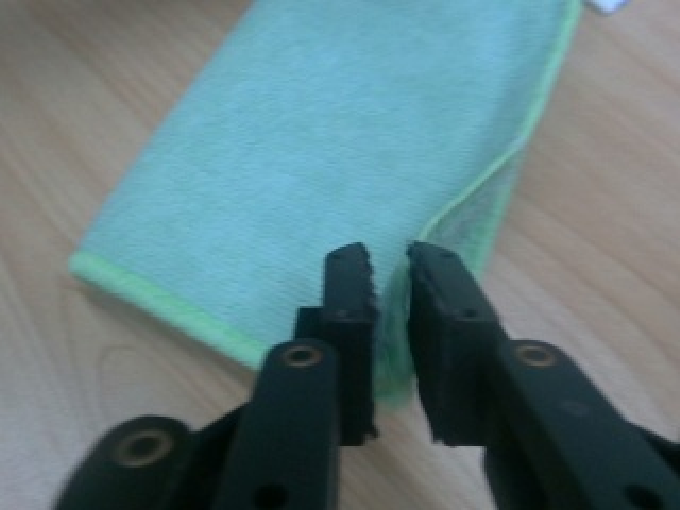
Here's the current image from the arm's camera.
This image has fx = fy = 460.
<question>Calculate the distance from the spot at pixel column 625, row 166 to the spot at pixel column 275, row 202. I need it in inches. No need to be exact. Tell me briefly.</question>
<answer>Estimated: 5 inches.</answer>
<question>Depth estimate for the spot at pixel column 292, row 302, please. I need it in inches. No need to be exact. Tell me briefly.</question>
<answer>Maybe 5 inches.</answer>
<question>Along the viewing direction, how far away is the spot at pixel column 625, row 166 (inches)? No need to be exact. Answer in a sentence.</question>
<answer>I'd estimate 6 inches.</answer>
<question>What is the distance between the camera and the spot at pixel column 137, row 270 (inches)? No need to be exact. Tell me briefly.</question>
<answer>Maybe 6 inches.</answer>
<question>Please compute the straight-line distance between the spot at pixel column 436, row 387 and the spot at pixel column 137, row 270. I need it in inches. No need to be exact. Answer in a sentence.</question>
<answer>It comes to 4 inches.</answer>
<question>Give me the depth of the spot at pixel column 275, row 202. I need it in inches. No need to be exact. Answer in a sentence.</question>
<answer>The spot at pixel column 275, row 202 sits about 6 inches away.</answer>
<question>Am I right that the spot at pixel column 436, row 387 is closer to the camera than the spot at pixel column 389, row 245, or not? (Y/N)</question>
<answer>Y</answer>
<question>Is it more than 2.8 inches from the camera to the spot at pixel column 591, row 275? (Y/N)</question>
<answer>Y</answer>
